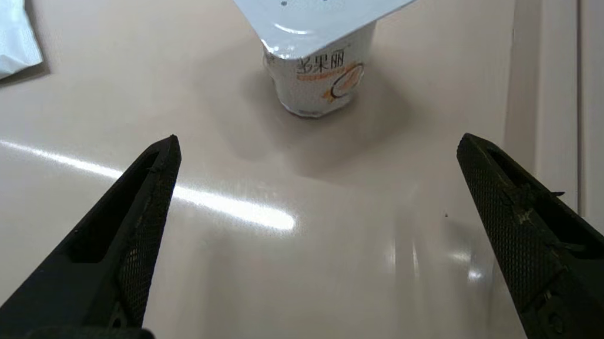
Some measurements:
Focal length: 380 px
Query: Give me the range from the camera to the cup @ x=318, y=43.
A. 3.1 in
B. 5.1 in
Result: B.
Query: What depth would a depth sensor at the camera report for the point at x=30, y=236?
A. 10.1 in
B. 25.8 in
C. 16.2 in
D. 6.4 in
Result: D.
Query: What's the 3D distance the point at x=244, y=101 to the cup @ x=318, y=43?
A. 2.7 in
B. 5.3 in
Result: A.
